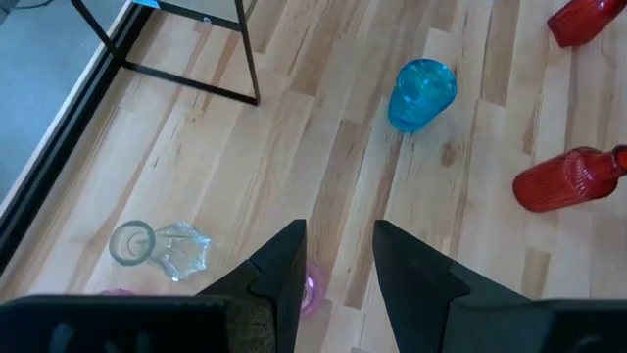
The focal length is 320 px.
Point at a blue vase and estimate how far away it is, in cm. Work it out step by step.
Pixel: (425, 88)
Endpoints: (390, 122), (446, 65)
Size in the image = sqrt((446 - 390)**2 + (122 - 65)**2) = 80 px
True size ~ 9.8 cm
Depth = focal length * true size / size in the image = 320 * 9.8 / 80 = 39.2 cm
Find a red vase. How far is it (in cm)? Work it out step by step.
Pixel: (573, 179)
Endpoints: (566, 153), (578, 203)
Size in the image = sqrt((578 - 566)**2 + (203 - 153)**2) = 51 px
True size ~ 5.6 cm
Depth = focal length * true size / size in the image = 320 * 5.6 / 51 = 35.1 cm
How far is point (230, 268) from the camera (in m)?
0.376
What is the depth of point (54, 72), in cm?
137.3
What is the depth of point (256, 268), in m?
0.070
